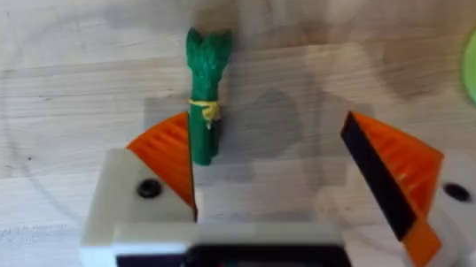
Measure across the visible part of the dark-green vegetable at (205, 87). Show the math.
Actual size ~ 9.6 cm
Opposite edges: (200, 164), (209, 32)
Apparent size = sqrt((209 - 200)**2 + (164 - 32)**2) = 132 px
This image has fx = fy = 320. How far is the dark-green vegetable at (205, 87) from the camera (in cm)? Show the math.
Distance from the camera = focal length * actual size / apparent size = 320 * 9.6 / 132 = 23.3 cm
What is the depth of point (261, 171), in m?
0.27
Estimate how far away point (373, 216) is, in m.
0.27
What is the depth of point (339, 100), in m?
0.26
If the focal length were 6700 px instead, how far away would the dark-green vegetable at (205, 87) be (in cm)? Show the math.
Distance from the camera = focal length * actual size / apparent size = 6700 * 9.6 / 132 = 487.3 cm
